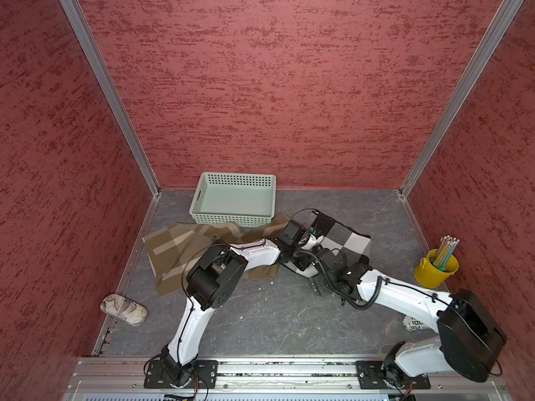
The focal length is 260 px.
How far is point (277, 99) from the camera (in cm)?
92.0
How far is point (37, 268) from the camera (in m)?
0.63
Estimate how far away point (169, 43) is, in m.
0.79
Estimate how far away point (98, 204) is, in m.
0.86
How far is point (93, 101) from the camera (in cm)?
83.4
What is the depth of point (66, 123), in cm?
72.2
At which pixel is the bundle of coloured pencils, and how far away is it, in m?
(447, 244), 0.847 m
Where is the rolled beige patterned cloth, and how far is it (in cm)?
(133, 312), 83.8 cm
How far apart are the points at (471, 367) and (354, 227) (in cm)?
68.3
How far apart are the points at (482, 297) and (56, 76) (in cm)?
138.6
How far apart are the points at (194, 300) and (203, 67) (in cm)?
71.5
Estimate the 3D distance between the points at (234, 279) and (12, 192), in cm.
51.8
